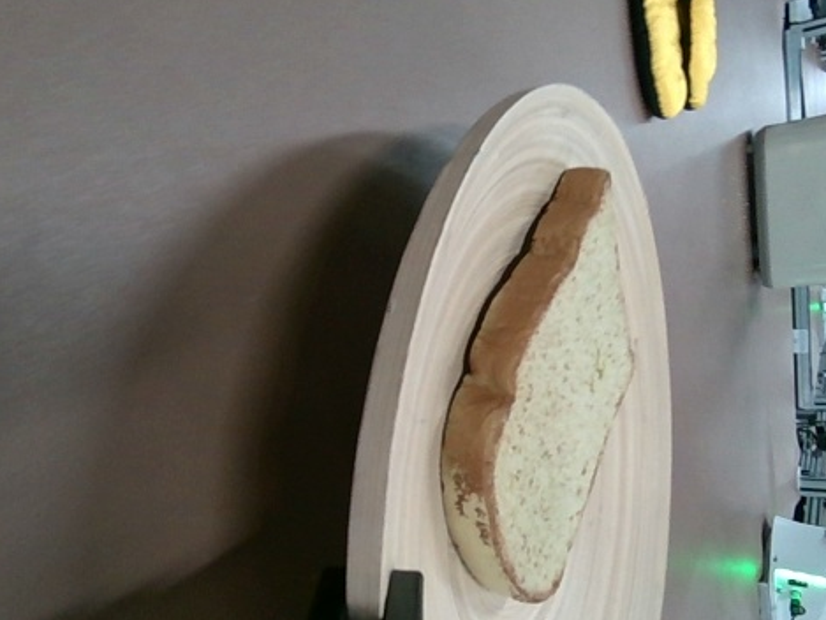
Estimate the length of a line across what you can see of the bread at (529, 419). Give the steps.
True size ~ 14.5 cm
Endpoints: (475, 577), (608, 190)
Apparent size = sqrt((608 - 475)**2 + (577 - 190)**2) = 409 px
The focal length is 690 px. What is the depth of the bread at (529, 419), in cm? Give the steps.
Depth = focal length * true size / apparent size = 690 * 14.5 / 409 = 24.5 cm
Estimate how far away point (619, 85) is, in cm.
47.0
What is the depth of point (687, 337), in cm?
64.1
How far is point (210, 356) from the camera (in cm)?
17.2
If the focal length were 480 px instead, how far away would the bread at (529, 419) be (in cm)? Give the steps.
Depth = focal length * true size / apparent size = 480 * 14.5 / 409 = 17.0 cm
